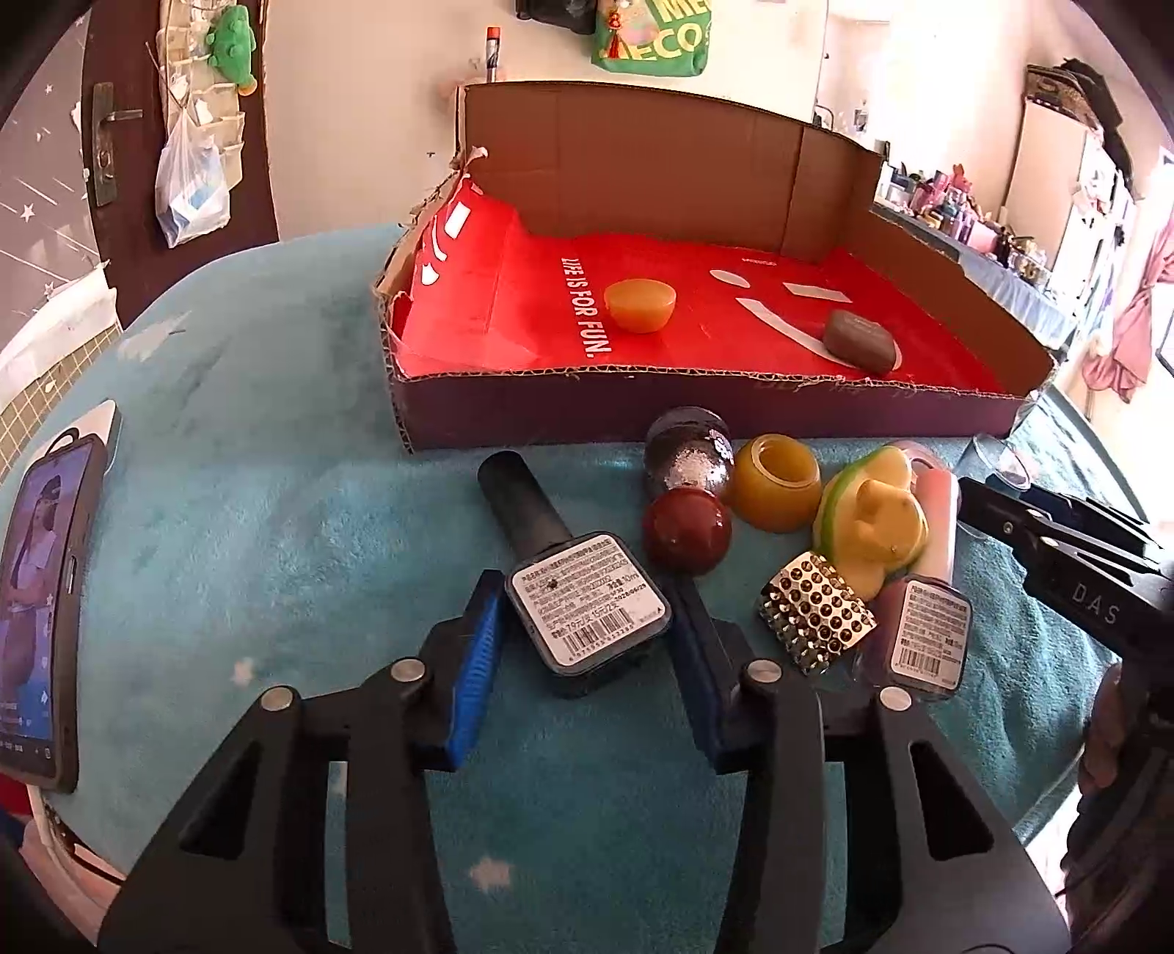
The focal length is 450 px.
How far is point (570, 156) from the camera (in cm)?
29.2
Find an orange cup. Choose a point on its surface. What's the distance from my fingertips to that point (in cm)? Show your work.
Where the fingertips would meet: pixel (581, 586), depth ≈ 13.1 cm
Orange cup: pixel (640, 304), depth ≈ 21.4 cm
Forward = object depth - fingertip depth = 21.4 - 13.1 = 8.3 cm
Right of the fingertips ≈ 2.9 cm
Down from the fingertips ≈ -11.6 cm
Total distance = sqrt(forward^2 + right^2 + down^2) = sqrt(8.3^2 + 2.9^2 + (-11.6)^2) = 14.6 cm
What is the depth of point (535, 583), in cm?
10.6
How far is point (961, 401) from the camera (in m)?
0.159
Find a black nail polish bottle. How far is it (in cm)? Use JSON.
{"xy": [579, 587], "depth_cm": 10.5}
